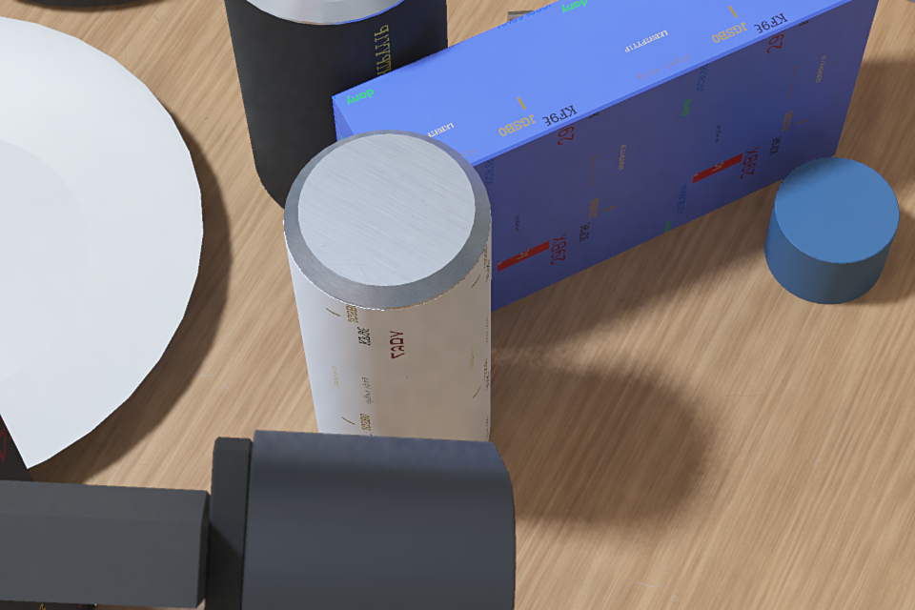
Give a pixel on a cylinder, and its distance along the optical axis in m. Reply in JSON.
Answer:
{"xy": [831, 230], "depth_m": 0.629}

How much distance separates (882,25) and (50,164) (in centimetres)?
28.9

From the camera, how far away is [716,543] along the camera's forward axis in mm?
609

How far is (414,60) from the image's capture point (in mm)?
590

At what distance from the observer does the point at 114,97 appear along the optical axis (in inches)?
26.37

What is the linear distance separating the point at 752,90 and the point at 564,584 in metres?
0.159

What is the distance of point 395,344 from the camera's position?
0.519 m

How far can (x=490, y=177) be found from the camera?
575 mm

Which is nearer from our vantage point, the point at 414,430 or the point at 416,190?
the point at 416,190

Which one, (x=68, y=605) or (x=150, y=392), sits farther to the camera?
(x=150, y=392)

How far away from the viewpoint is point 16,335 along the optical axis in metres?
0.641

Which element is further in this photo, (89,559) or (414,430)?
(414,430)

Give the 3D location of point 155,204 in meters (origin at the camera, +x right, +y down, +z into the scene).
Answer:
(-0.098, -0.033, 0.652)

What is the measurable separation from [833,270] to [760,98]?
59 mm

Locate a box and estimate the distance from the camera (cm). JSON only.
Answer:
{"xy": [623, 117], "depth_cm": 58.3}

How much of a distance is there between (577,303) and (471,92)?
0.331ft

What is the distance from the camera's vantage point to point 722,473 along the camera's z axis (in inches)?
24.41

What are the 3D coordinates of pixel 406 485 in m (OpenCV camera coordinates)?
(-0.008, 0.027, 0.300)

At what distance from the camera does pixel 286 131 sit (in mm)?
613
